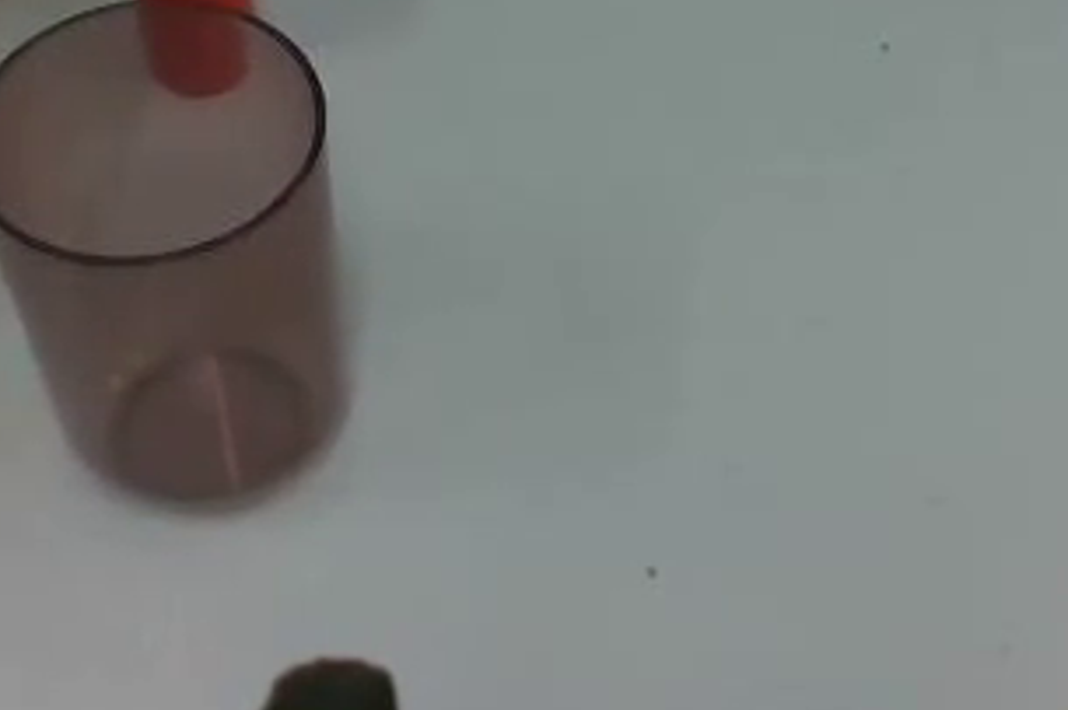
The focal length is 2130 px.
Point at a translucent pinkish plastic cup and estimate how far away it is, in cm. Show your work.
Position in the image: (159, 218)
Opposite edges: (135, 5), (169, 497)
Size in pixels = sqrt((169 - 135)^2 + (497 - 5)^2) = 493 px
Actual size ≈ 10.5 cm
Depth = focal length * actual size / size in pixels = 2130 * 10.5 / 493 = 45.4 cm
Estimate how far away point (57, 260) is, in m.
0.39
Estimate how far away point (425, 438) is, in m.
0.48
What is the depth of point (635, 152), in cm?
53.2
